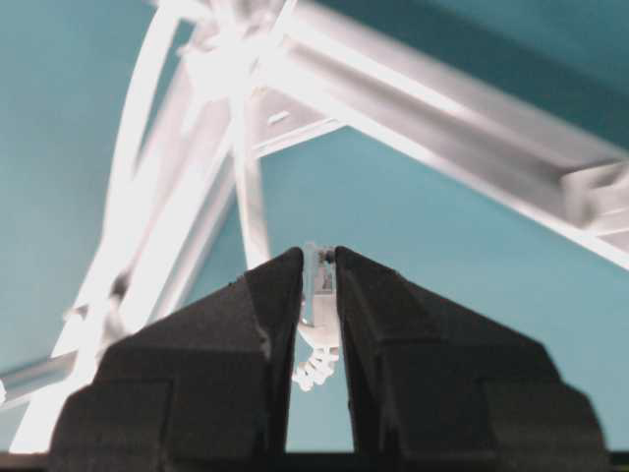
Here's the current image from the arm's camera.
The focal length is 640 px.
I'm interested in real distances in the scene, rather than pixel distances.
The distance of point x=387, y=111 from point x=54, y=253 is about 17.0 centimeters.
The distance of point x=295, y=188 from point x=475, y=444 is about 19.4 centimeters.
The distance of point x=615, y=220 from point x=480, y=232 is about 5.3 centimeters.
